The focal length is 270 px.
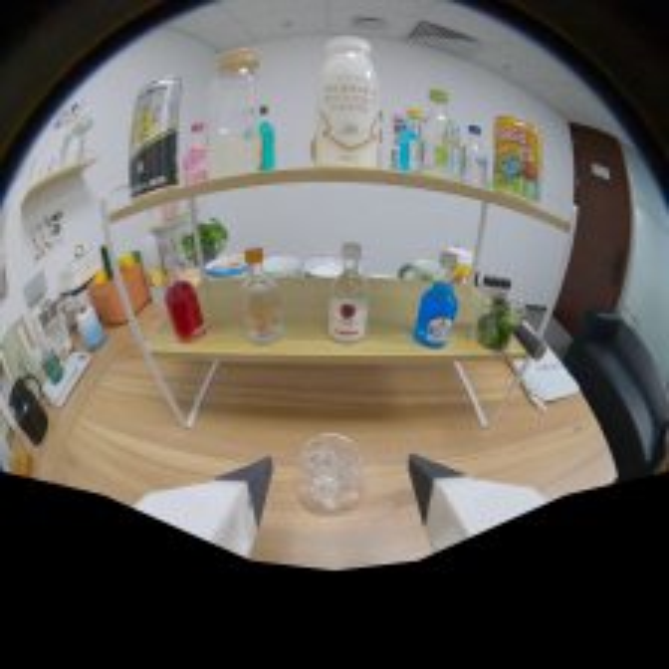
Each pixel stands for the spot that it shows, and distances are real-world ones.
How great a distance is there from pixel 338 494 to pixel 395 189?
201.5 centimetres

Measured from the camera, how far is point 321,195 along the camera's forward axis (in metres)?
1.758

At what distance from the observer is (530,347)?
8.08 inches

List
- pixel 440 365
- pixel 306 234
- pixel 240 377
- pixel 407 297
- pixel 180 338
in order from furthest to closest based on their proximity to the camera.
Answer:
pixel 306 234 → pixel 440 365 → pixel 240 377 → pixel 407 297 → pixel 180 338

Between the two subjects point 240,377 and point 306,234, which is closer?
point 240,377

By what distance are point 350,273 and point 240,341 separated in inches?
5.45

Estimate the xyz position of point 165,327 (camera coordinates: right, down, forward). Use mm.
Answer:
(-224, -12, 294)

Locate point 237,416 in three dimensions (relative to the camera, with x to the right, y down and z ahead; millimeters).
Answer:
(-153, 126, 377)

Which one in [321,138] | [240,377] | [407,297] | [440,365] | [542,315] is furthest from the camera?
[542,315]

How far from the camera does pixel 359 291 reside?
0.786ft

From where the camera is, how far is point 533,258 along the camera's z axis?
1.980 m

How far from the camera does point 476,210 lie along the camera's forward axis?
1.775m

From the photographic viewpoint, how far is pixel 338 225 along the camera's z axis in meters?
1.897

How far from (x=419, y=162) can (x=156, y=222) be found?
1.483 meters

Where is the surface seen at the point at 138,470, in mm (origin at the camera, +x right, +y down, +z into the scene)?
(-295, 203, 266)

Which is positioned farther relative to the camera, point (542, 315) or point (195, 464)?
point (542, 315)

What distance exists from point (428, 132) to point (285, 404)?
40.6cm

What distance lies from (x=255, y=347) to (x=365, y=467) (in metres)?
0.210

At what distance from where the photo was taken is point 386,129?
1.440m

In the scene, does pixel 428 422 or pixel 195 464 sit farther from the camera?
pixel 428 422

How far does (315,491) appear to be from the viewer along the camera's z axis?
9.36 inches

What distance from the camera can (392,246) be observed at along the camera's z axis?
1996 millimetres

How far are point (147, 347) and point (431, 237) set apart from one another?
7.010ft
